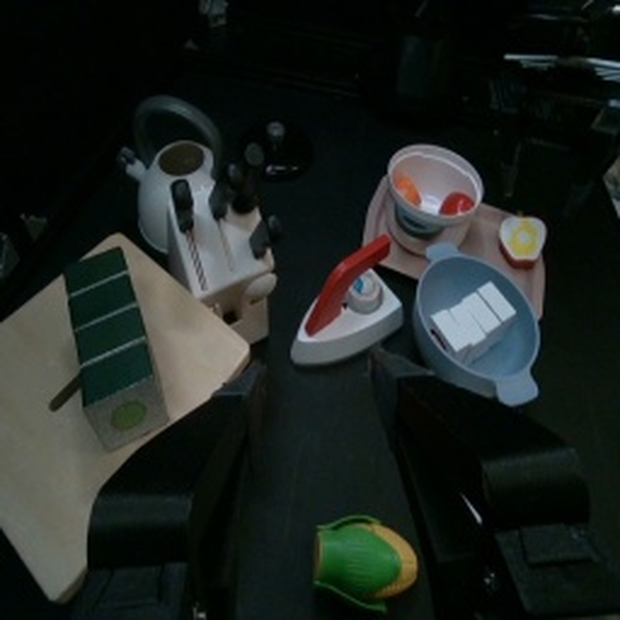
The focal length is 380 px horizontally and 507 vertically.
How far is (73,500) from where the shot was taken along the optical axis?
9.47 inches

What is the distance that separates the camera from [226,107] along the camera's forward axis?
0.62m

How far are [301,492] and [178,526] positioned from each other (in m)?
0.28

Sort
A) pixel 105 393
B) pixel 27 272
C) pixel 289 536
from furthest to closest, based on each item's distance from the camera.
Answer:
pixel 27 272, pixel 289 536, pixel 105 393

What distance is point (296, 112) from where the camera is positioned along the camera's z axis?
0.63 m

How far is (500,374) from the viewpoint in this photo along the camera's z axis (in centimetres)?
37.5

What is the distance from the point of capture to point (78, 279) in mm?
281

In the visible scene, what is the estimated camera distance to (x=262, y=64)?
686 mm

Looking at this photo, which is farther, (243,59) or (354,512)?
(243,59)

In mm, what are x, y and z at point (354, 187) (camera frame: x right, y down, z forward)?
(62, -133, 540)

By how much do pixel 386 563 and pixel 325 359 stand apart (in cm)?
16.2

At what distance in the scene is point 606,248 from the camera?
50.9cm

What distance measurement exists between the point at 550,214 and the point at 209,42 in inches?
24.72

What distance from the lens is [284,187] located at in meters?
0.53

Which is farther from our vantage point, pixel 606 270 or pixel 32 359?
pixel 606 270

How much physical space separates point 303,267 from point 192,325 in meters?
0.18

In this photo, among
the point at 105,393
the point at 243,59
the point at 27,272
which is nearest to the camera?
the point at 105,393

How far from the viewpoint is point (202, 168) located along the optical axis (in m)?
0.41

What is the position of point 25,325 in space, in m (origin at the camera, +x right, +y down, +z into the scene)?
(-0.227, 0.008, 0.298)

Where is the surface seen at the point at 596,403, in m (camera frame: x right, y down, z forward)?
(0.298, 0.071, 0.392)

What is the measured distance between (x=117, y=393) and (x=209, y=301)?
103 mm

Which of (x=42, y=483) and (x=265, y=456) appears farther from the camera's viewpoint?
(x=265, y=456)

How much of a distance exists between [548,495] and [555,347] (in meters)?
0.42
